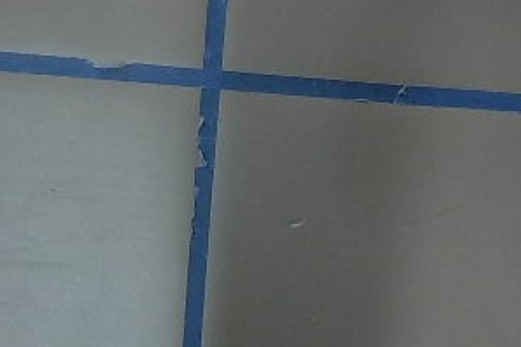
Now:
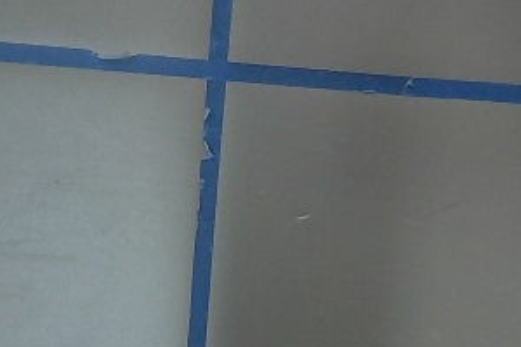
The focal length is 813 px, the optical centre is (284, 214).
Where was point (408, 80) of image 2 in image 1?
[401, 89]
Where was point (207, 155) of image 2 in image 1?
[202, 163]
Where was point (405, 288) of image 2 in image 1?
[399, 295]
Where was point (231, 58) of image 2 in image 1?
[226, 67]
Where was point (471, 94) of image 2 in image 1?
[463, 102]
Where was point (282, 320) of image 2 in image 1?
[276, 326]
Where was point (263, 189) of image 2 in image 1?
[257, 197]
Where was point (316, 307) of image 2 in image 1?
[311, 314]
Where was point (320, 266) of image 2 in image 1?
[314, 273]
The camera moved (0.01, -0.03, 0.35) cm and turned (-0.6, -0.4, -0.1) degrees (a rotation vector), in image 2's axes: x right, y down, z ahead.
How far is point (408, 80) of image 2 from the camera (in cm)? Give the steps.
In image 1: (401, 89)
Lens distortion: small
With the camera's turn undone = (401, 89) rotated by (0.6, 0.4, 0.1) degrees = (407, 80)
Shift in x = 407 − 408 = -1 px, too small to triangulate
Depth by eye ≈ 42.4 cm
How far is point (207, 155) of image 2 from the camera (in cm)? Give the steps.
In image 1: (202, 163)
Lens distortion: small
With the camera's turn undone = (202, 163) rotated by (0.6, 0.4, 0.1) degrees = (208, 154)
Shift in x = 208 − 207 = 1 px, too small to triangulate
Depth by eye ≈ 42.5 cm
